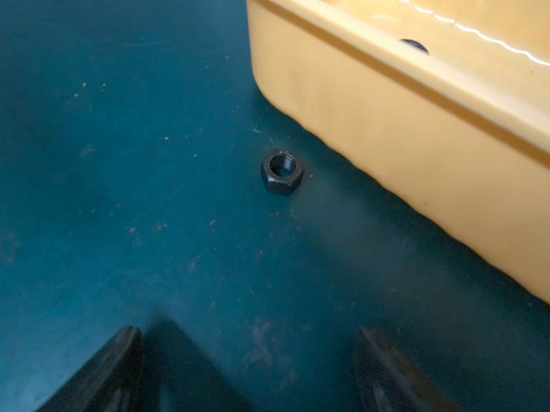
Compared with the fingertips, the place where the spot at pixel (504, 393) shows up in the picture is lower.
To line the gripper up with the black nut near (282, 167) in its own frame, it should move 1.9 cm to the right and 3.5 cm up.
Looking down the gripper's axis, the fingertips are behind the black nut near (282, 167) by 6.7 cm.
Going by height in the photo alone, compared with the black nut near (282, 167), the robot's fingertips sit lower.
